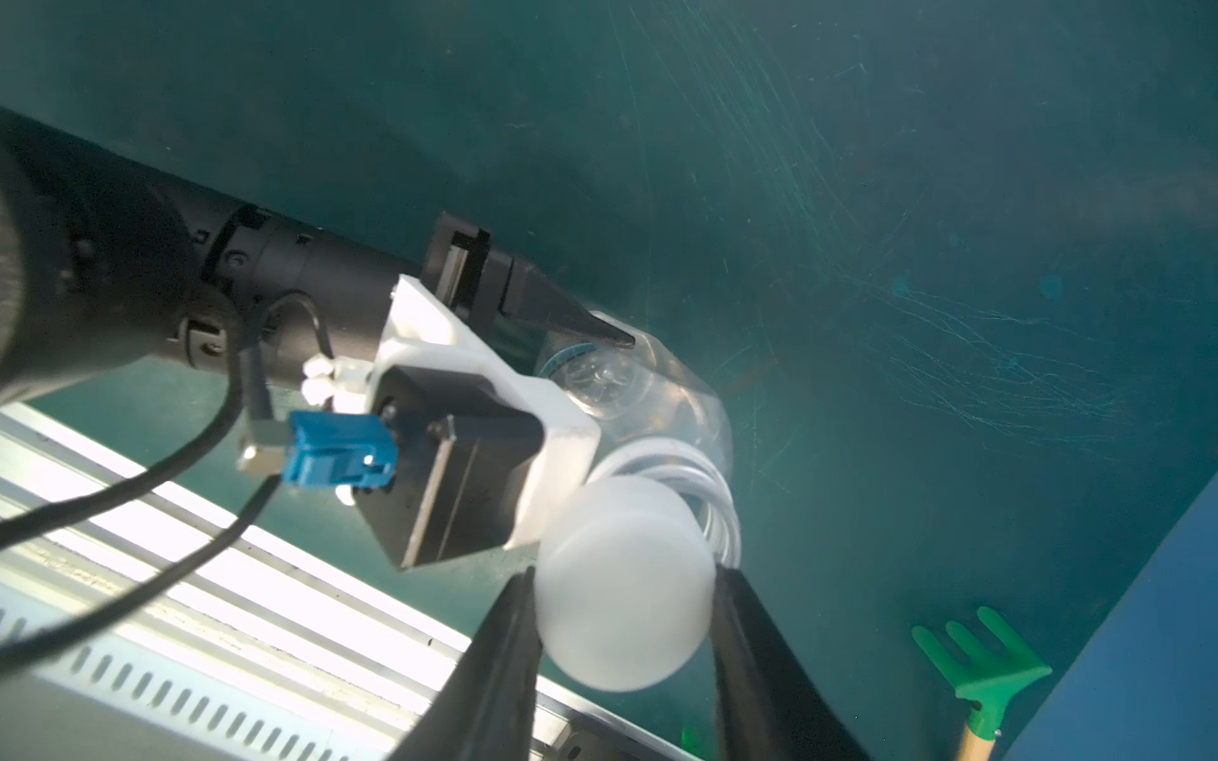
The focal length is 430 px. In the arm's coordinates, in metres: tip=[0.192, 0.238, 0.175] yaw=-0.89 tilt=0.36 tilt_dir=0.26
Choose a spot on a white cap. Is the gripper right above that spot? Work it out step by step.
White cap: at (623, 612)
Going straight down, the gripper lands at: (612, 600)
Offset right in the picture ≈ 0.002 m
Offset up in the picture ≈ 0.002 m
Picture right, in the arm's axes = (cos(yaw), sin(yaw)) = (cos(-0.89), sin(-0.89)) = (0.629, -0.777)
Picture up, in the arm's axes = (-sin(yaw), cos(yaw)) = (0.777, 0.629)
Move = offset right × picture right + offset up × picture up = 0.002 × (0.629, -0.777) + 0.002 × (0.777, 0.629) = (0.003, 0.000) m
New position = tip + move = (0.192, 0.238) + (0.003, 0.000) = (0.195, 0.238) m
Length of the move = √(0.003² + 0.000²) = 0.003 m
Lined up (within 0.02 m)? 0.003 < 0.02, so yes
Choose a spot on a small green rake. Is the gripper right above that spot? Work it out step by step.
Small green rake: at (982, 666)
Going straight down, the gripper lands at: (612, 600)
Offset right in the picture ≈ 0.285 m
Offset up in the picture ≈ -0.174 m
Picture right, in the arm's axes = (cos(yaw), sin(yaw)) = (cos(-0.89), sin(-0.89)) = (0.629, -0.777)
Picture up, in the arm's axes = (-sin(yaw), cos(yaw)) = (0.777, 0.629)
Move = offset right × picture right + offset up × picture up = 0.285 × (0.629, -0.777) + (-0.174) × (0.777, 0.629) = (0.044, -0.331) m
New position = tip + move = (0.192, 0.238) + (0.044, -0.331) = (0.236, -0.093) m
Length of the move = √(0.044² + (-0.331)²) = 0.334 m
Lined up (within 0.02 m)? 0.334 ≥ 0.02, so no
